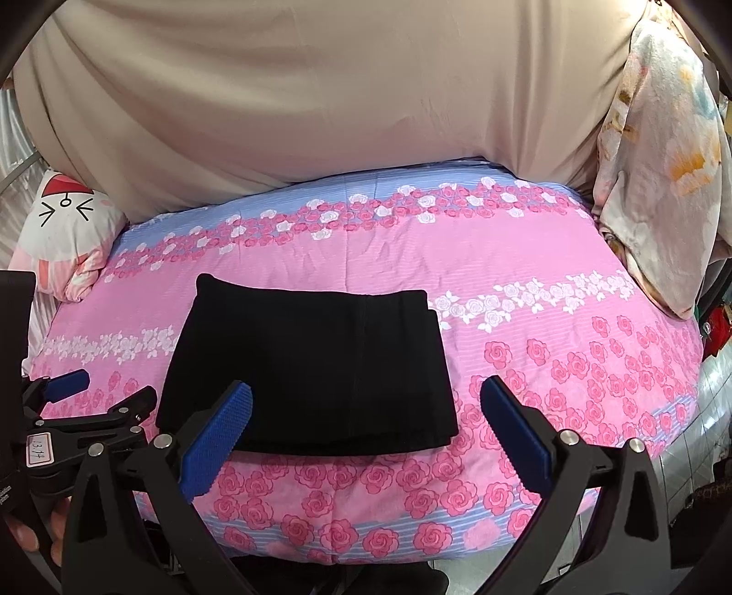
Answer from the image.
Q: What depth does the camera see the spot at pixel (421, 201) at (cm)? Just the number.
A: 50
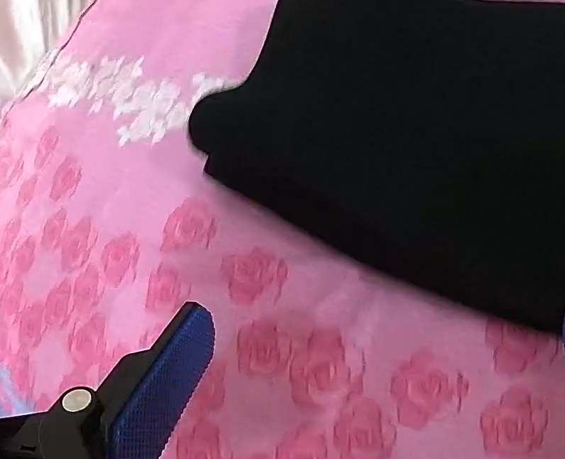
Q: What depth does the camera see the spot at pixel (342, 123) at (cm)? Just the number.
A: 24
